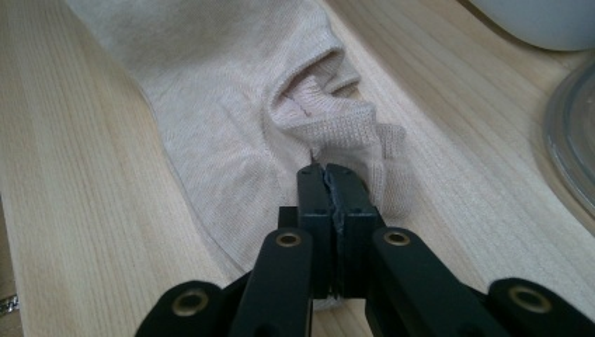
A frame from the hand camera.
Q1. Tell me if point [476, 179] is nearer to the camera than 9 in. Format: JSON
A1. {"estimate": true}

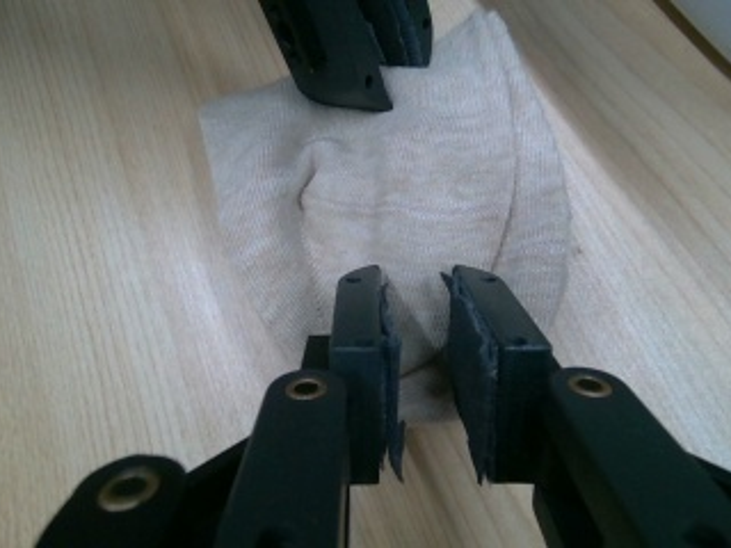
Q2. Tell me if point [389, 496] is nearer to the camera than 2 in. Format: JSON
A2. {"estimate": false}

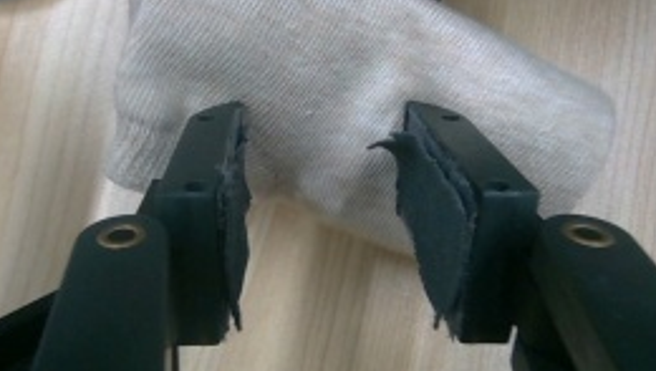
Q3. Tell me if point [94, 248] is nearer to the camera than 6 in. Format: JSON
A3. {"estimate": true}

